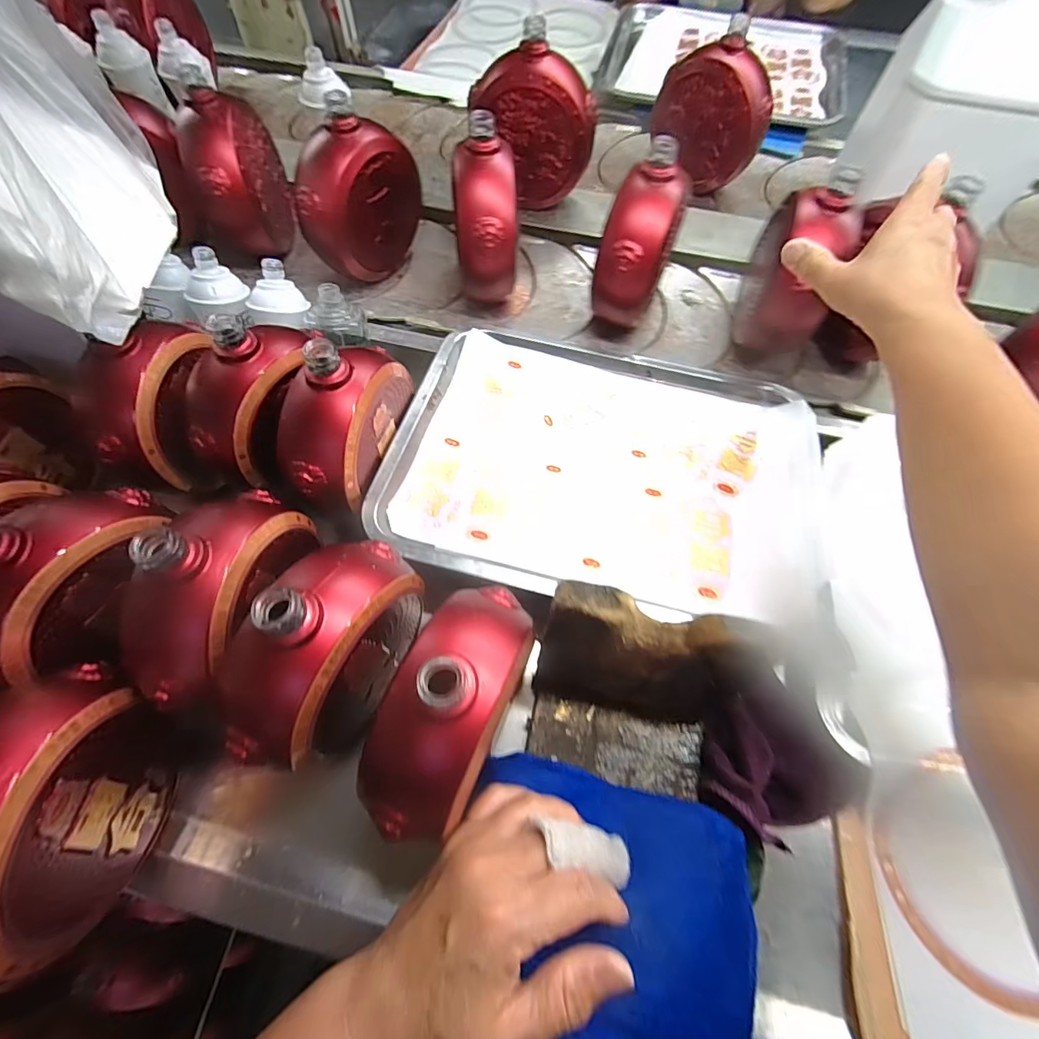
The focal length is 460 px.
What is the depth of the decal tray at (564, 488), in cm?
38.9
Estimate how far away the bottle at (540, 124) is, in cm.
52.1
